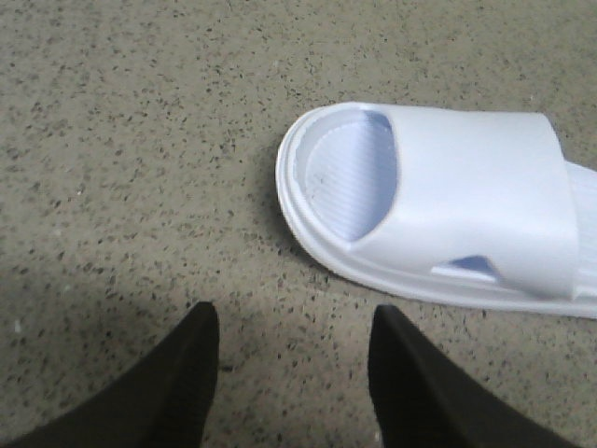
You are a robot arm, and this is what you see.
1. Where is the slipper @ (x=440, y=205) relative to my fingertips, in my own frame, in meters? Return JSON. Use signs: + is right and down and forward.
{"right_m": 0.060, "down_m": -0.005, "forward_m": 0.081}
